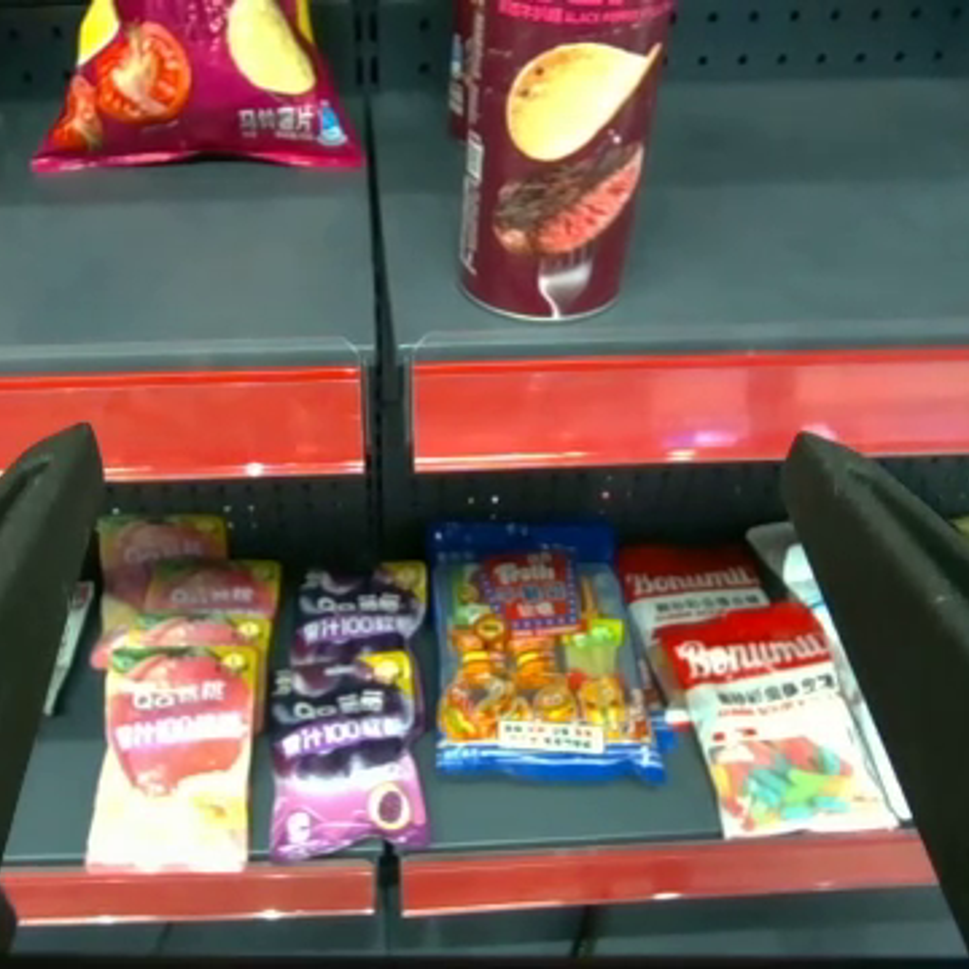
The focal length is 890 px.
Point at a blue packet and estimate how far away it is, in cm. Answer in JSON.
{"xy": [542, 650], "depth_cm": 67.7}
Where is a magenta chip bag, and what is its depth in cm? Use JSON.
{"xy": [195, 68], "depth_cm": 41.9}
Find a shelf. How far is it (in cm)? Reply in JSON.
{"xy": [63, 270], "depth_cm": 37.8}
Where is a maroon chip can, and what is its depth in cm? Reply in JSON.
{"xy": [558, 149], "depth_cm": 29.8}
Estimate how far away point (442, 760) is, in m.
0.628
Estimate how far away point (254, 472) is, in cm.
32.8
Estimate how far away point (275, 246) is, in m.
0.393
